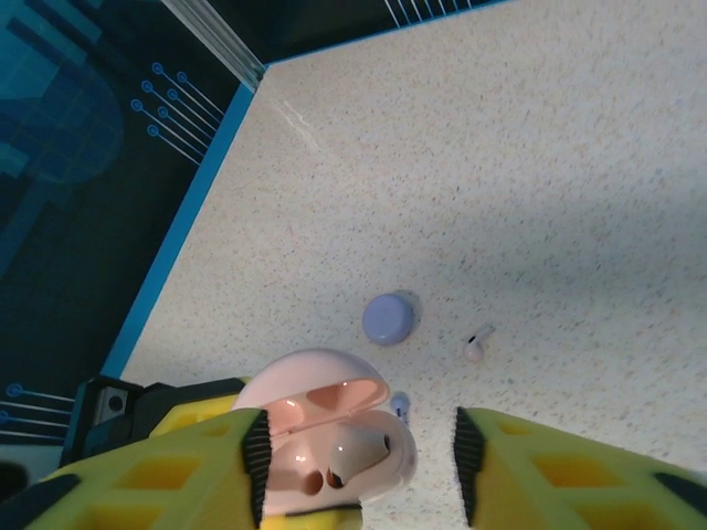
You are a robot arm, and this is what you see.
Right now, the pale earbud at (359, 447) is 1 inch from the gripper tips.
